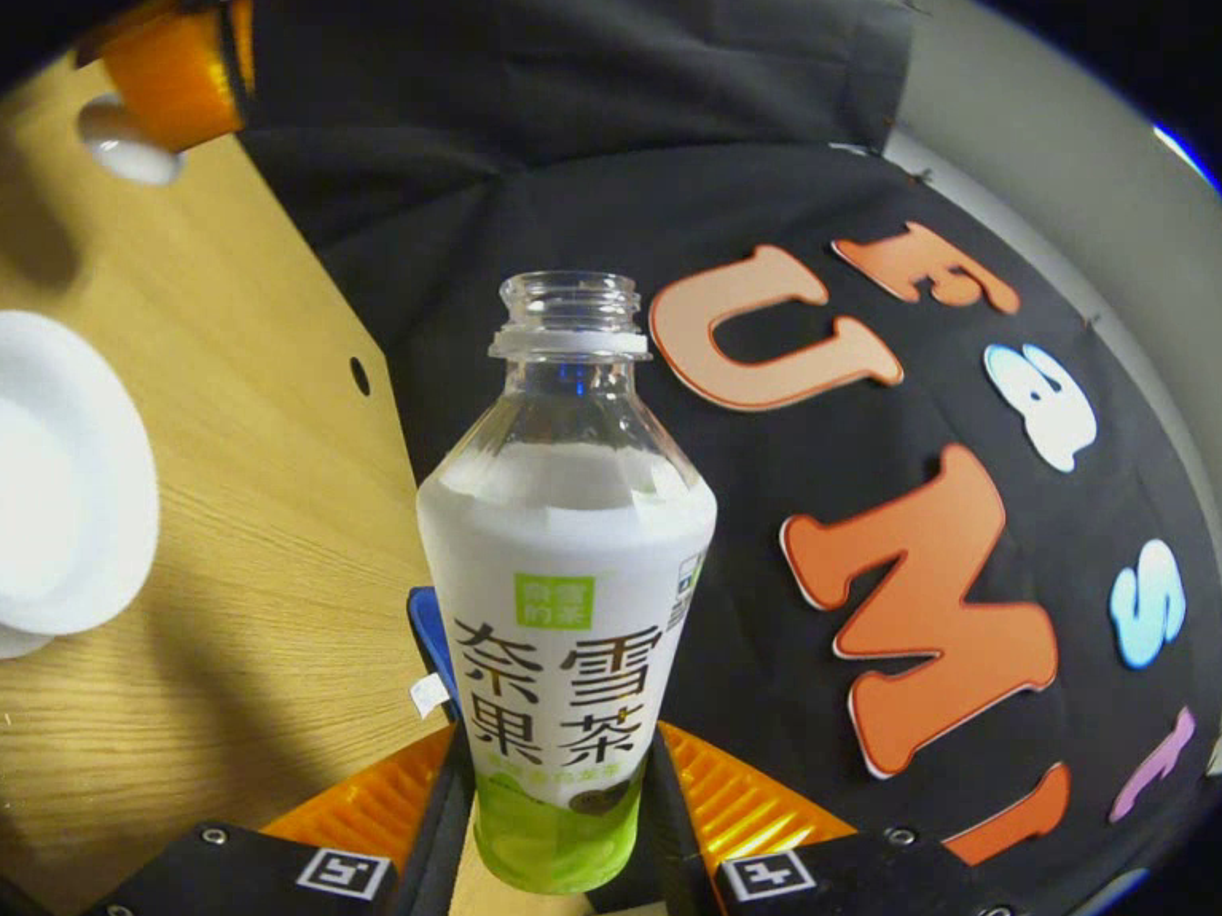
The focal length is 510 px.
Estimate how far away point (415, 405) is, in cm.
61.2
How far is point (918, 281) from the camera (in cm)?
56.3
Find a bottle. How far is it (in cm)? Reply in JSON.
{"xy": [564, 593], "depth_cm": 7.9}
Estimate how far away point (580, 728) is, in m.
0.093
